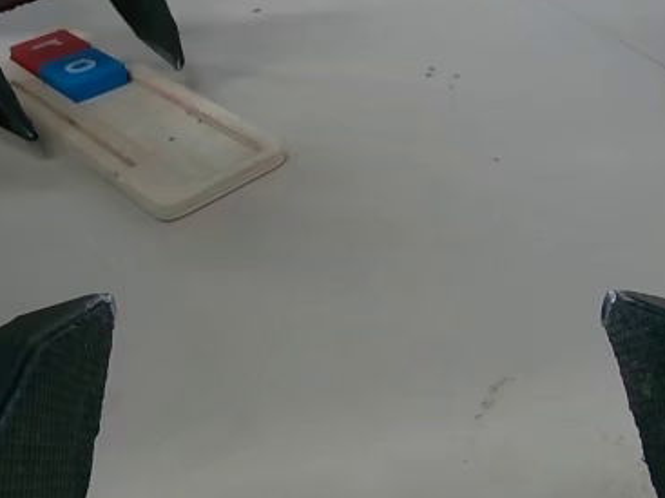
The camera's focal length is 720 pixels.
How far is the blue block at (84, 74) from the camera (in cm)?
32.0
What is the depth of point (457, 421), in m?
0.18
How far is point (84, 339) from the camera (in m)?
0.09
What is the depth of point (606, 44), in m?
0.34
